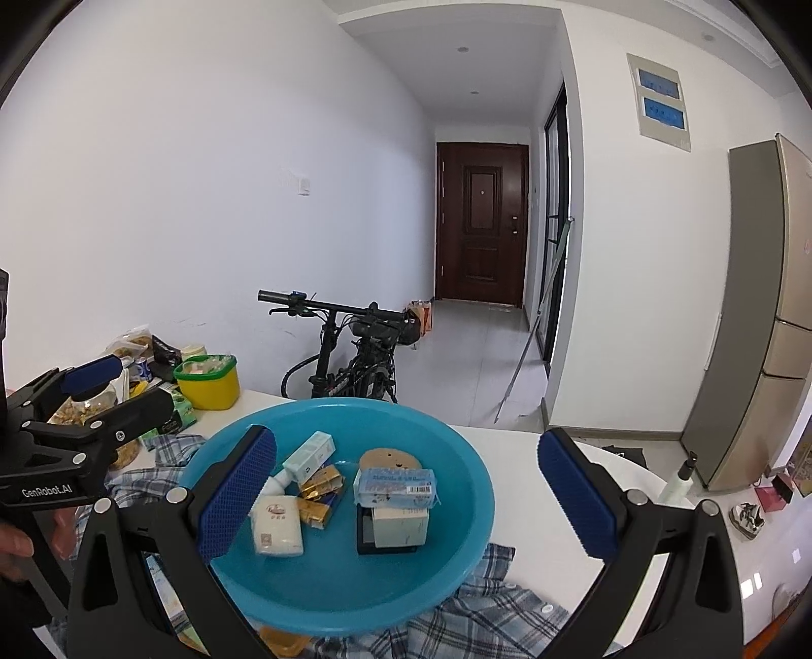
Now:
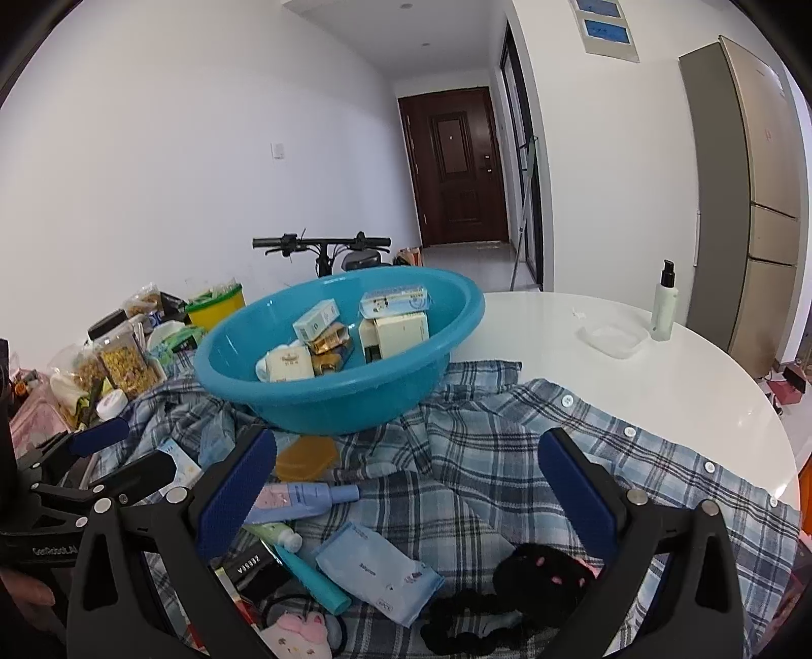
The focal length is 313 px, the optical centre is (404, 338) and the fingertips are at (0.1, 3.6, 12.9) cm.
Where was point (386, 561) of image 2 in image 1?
out of view
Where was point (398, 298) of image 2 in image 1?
[401, 496]
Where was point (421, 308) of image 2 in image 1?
[425, 507]
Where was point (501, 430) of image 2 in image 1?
[476, 638]
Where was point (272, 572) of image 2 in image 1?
out of view
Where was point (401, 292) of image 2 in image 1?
[406, 488]
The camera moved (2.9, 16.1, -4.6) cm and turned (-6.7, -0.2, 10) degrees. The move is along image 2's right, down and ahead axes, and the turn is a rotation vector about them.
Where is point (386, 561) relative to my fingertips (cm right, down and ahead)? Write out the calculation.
Match in image 1: out of view, so can't triangulate
Estimated depth ≈ 16.0 cm
Right of the camera ≈ -1.2 cm
Down from the camera ≈ 14.0 cm
From the fingertips = (right, down, depth) - fingertips = (-1.2, 14.0, 16.0) - (0.1, 3.6, 12.9) = (-1.3, 10.4, 3.1) cm
Between the fingers? no
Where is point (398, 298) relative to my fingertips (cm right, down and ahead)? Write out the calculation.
Match in image 1: (401, 496)
Lens distortion: too large to triangulate
Estimated depth ≈ 33.7 cm
Right of the camera = (x - centre x) × depth / focal length = (398 - 404) × 33.7 / 313 = -0.6 cm
Down from the camera = (y - centre y) × depth / focal length = (298 - 338) × 33.7 / 313 = -4.3 cm
From the fingertips = (right, down, depth) - fingertips = (-0.6, -4.3, 33.7) - (0.1, 3.6, 12.9) = (-0.7, -7.9, 20.8) cm
Between the fingers? no
